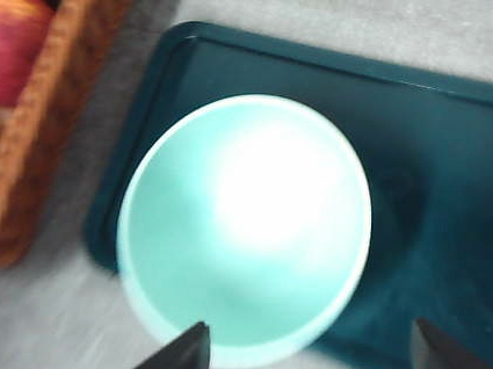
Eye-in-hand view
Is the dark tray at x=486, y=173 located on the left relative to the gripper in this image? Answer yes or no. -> No
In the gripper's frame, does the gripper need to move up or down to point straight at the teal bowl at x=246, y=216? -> Down
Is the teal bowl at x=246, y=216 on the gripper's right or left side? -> Left
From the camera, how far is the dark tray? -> About 270mm
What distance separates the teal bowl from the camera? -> About 296mm
